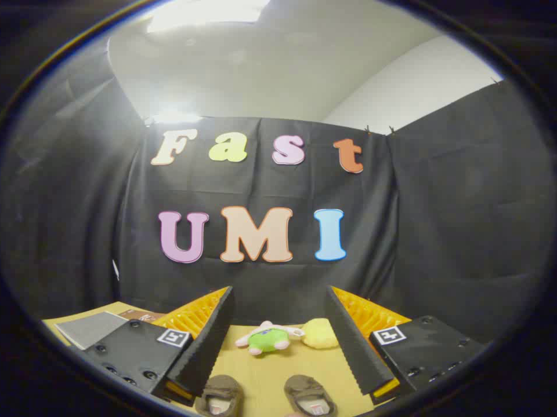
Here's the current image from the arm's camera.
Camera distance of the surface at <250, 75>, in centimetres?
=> 144 centimetres or so.
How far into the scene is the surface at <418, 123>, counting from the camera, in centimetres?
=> The camera is 84 centimetres from the surface at <418, 123>.
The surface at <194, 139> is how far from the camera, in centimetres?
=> About 110 centimetres from the camera.
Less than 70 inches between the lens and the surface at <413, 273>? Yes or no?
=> yes
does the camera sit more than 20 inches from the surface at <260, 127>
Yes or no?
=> yes
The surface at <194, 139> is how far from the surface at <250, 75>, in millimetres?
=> Looks like 1098 millimetres.
